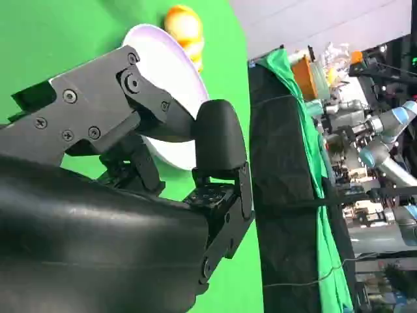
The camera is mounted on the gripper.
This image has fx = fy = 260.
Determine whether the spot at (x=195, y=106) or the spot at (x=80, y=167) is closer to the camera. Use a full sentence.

Of the two, the spot at (x=195, y=106) and the spot at (x=80, y=167), the one nearest the camera is the spot at (x=80, y=167).

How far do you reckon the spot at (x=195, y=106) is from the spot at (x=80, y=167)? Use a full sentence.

Going straight from the spot at (x=195, y=106) to the spot at (x=80, y=167) covers 211 mm.

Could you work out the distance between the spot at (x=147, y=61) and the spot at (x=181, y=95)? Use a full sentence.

The Euclidean distance from the spot at (x=147, y=61) to the spot at (x=181, y=95) measures 72 mm.

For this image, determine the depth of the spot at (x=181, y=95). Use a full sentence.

The range from the camera to the spot at (x=181, y=95) is 365 mm.

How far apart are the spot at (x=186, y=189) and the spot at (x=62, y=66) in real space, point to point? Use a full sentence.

In the real scene, the spot at (x=186, y=189) and the spot at (x=62, y=66) are separated by 193 mm, point to point.

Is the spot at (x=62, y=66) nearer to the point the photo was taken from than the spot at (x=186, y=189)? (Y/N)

Y

